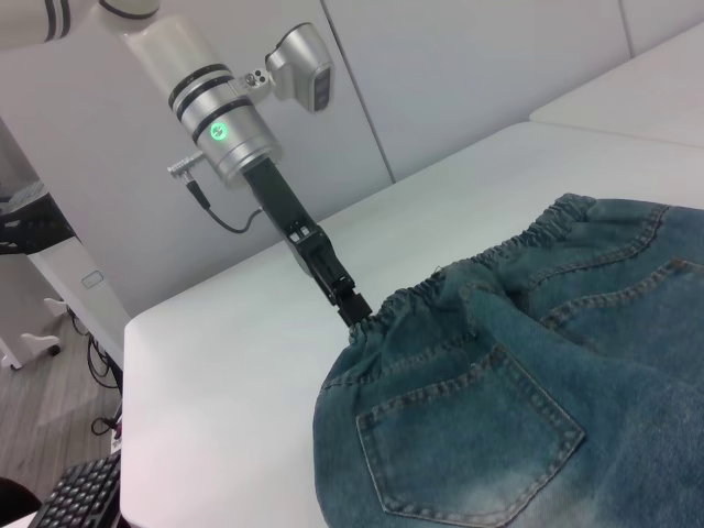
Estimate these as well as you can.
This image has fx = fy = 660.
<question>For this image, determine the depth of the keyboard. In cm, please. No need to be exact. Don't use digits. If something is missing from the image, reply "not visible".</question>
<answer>Fifty-six centimetres</answer>
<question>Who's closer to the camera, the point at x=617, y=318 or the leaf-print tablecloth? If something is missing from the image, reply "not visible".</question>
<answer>not visible</answer>
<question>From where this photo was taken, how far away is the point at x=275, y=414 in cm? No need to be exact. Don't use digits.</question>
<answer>Fifty-two centimetres</answer>
